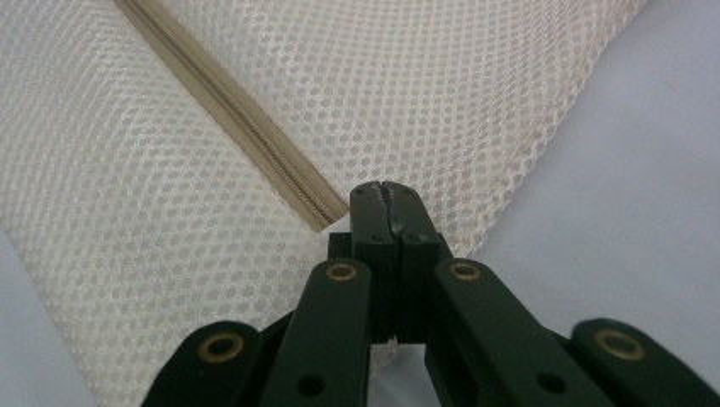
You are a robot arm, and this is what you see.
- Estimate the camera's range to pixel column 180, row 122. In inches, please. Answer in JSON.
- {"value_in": 4.3}
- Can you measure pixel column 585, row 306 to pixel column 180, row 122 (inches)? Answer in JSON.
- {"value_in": 5.1}
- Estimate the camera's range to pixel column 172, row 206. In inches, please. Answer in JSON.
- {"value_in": 3.8}
